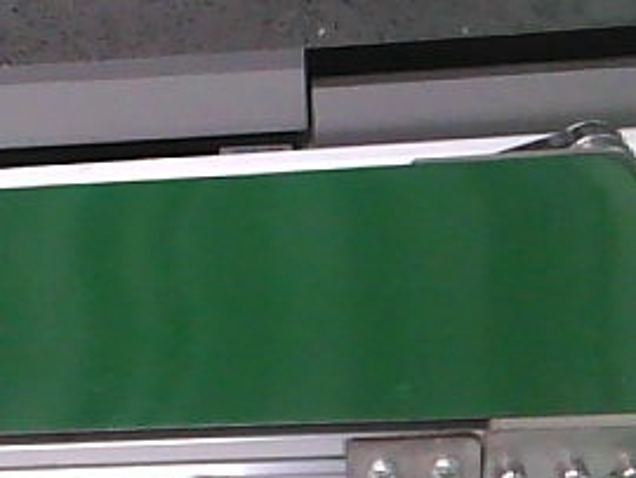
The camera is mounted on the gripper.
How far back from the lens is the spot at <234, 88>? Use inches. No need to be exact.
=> about 23 in
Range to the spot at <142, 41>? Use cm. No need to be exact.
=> about 57 cm
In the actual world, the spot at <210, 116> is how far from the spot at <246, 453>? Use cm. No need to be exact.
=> about 33 cm
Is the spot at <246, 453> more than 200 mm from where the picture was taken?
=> yes
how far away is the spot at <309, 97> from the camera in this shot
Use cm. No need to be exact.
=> about 60 cm
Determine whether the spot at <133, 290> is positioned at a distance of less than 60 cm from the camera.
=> yes
